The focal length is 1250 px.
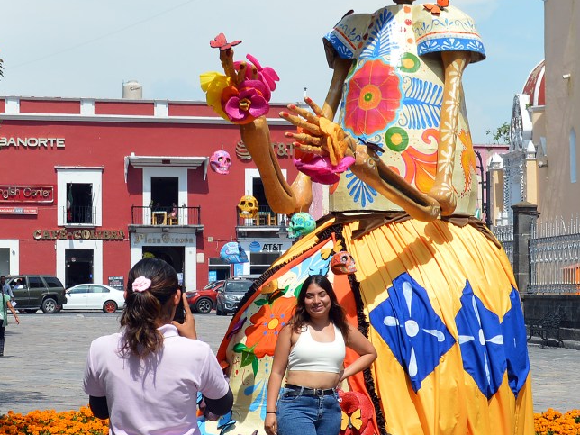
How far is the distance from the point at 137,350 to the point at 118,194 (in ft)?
148

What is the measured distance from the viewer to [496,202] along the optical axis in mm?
39692

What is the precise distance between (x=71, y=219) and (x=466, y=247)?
42323mm

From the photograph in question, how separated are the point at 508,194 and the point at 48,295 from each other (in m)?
15.6

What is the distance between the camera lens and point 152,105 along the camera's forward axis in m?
48.9

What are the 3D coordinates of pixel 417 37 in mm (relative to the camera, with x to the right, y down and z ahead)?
(750, -1060, 7302)

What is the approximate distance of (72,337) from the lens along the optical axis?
2726cm

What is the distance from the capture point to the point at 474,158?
7473mm

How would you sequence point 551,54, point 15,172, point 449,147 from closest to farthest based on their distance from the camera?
1. point 449,147
2. point 551,54
3. point 15,172

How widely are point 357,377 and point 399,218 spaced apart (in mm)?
955

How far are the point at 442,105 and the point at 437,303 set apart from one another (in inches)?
45.5

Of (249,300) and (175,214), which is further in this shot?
(175,214)

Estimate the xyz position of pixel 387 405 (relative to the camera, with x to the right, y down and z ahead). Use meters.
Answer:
(0.53, 1.02, 6.81)

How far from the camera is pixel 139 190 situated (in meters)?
48.7

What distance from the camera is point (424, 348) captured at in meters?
6.79

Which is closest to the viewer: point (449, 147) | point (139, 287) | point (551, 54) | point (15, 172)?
point (139, 287)

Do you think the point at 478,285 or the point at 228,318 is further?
the point at 228,318

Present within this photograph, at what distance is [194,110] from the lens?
49.3 meters

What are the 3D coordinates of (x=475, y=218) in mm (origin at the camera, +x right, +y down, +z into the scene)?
(1112, 6, 7475)

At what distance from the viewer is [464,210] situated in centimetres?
740

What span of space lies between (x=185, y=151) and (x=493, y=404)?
4218 cm

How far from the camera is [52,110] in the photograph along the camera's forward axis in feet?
159

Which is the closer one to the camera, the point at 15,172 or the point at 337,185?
the point at 337,185
